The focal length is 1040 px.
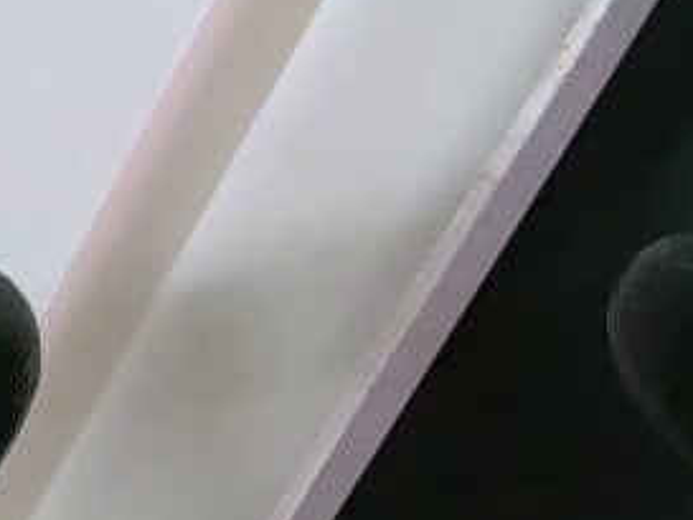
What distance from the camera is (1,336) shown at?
90 millimetres

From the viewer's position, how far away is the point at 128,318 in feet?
0.485

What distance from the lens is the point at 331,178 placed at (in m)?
0.139

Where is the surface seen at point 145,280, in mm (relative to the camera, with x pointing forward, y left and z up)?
(147, 29, -3)

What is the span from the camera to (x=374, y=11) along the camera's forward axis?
13.9cm

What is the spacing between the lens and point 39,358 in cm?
10.2

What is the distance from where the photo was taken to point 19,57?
0.164 metres

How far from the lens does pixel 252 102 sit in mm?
144

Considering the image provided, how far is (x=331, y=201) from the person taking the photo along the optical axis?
0.138 metres

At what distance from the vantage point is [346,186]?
0.138m

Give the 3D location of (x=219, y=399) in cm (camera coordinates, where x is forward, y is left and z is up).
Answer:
(14.0, 1.7, -1.9)

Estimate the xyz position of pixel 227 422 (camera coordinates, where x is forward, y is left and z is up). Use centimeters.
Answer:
(13.9, 1.6, -2.2)
